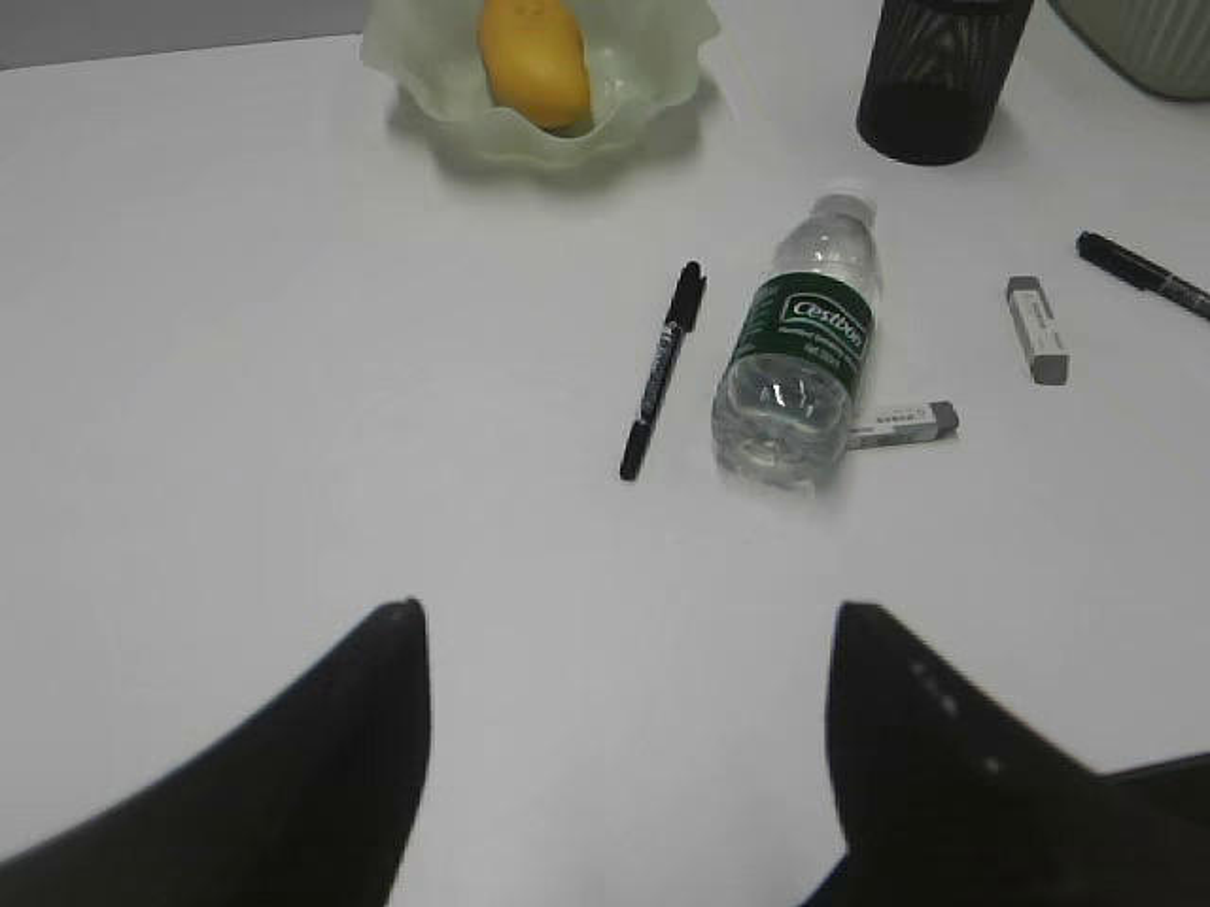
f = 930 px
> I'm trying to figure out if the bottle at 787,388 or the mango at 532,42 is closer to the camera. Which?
The bottle.
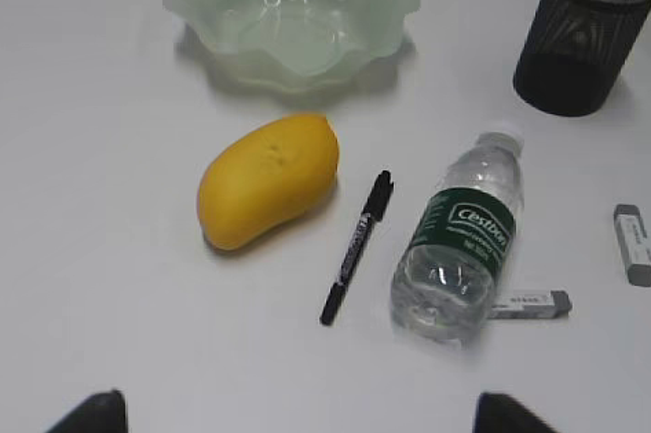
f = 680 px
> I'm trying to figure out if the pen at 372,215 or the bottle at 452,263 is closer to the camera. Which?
The bottle.
